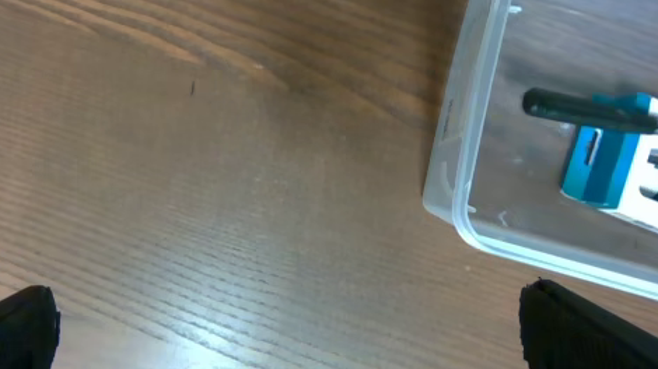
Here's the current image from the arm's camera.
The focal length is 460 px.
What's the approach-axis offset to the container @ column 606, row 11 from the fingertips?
25.5 centimeters

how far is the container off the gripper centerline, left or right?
right by 21.3 centimeters

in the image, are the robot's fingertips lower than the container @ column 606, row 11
yes

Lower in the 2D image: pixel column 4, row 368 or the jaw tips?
pixel column 4, row 368

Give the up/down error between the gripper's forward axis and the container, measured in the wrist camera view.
up by 1.6 centimeters

